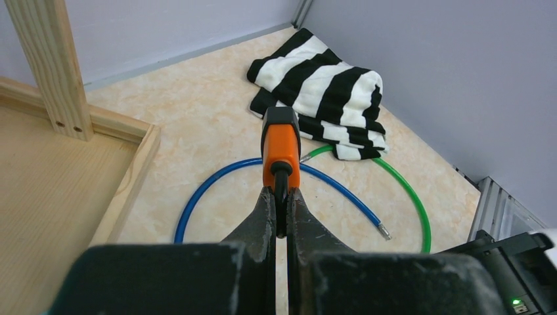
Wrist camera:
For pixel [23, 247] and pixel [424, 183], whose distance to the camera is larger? pixel [424, 183]
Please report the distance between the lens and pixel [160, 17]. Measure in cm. 50.8
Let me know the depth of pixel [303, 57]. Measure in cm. 72.9
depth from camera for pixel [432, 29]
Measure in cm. 69.2
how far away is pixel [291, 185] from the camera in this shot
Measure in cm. 14.6
